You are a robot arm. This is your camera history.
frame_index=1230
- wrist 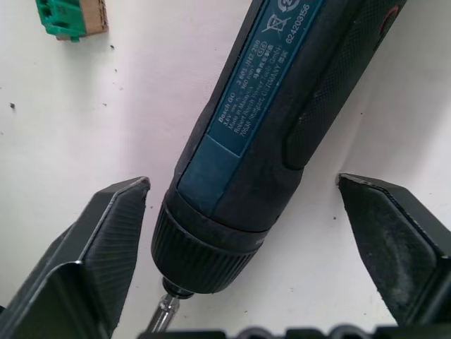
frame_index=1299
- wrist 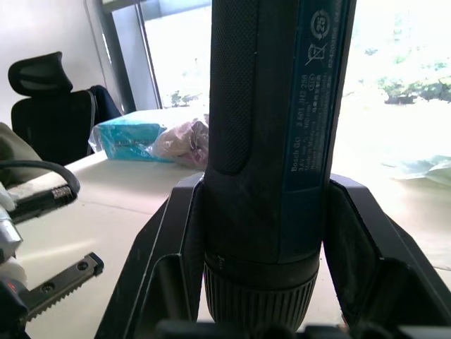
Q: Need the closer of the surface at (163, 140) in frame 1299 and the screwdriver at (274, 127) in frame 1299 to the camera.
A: The screwdriver at (274, 127) in frame 1299.
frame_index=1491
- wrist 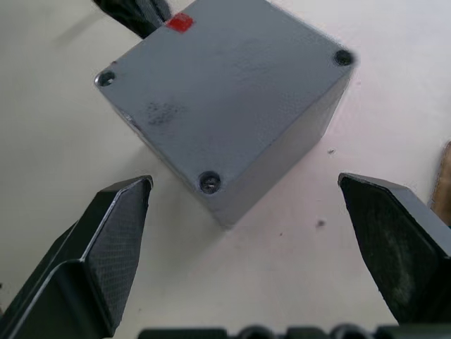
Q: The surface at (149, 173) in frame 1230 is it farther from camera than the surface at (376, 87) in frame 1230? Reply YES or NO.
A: YES.
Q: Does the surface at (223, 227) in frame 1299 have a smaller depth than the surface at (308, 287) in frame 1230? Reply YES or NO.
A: YES.
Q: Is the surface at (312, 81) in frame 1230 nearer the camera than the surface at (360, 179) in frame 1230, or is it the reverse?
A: The surface at (312, 81) in frame 1230.
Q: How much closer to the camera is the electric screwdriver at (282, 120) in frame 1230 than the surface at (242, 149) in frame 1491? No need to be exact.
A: 23 mm.
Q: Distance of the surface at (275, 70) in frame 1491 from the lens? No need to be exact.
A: 102 mm.
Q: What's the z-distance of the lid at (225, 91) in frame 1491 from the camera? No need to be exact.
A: 103 mm.
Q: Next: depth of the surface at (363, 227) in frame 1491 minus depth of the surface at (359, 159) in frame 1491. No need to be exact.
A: -55 mm.
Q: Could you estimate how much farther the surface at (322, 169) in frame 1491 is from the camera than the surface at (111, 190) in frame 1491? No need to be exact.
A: 59 mm.
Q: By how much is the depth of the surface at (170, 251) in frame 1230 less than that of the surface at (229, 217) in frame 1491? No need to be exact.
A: 27 mm.
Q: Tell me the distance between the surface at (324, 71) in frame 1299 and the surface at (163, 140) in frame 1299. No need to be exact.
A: 492 mm.
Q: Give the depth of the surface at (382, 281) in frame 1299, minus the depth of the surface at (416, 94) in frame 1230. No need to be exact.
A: -26 mm.
